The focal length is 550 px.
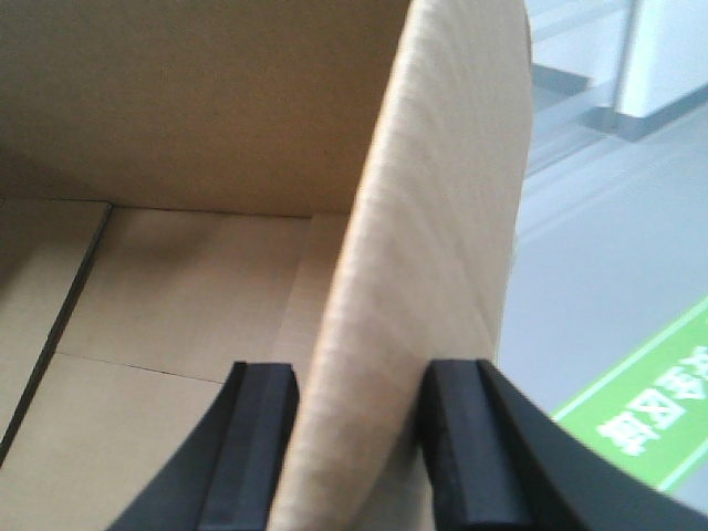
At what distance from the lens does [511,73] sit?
18.1 cm

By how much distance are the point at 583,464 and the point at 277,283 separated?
0.298m

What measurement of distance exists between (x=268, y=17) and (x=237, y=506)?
0.655 ft

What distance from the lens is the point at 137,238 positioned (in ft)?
1.374

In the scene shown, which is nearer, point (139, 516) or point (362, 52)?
point (139, 516)

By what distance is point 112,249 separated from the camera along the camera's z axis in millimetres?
420

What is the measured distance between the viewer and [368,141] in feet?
0.974

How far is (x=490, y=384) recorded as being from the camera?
96 mm

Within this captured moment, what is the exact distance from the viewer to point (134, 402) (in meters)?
0.348

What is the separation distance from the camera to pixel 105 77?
276 millimetres

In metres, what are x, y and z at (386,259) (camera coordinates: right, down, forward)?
(0.006, 0.002, 0.094)

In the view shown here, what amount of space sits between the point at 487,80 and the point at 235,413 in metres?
0.110

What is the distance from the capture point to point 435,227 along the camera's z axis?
0.377ft

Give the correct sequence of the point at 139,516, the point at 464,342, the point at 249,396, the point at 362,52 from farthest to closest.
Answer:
the point at 362,52
the point at 464,342
the point at 249,396
the point at 139,516

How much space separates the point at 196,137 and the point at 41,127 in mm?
114

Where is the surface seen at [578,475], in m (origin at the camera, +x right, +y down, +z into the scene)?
(0.029, 0.029, 0.070)

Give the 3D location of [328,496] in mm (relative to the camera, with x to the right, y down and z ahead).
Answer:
(-4, 35, 78)

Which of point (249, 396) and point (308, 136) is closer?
point (249, 396)

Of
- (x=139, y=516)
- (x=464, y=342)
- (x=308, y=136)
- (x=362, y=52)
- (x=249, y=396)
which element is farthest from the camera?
(x=308, y=136)

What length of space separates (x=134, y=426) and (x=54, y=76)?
20.8 centimetres

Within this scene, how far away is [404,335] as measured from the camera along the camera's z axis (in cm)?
9.8

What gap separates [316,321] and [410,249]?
0.805 feet

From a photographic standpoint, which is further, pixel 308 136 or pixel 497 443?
pixel 308 136
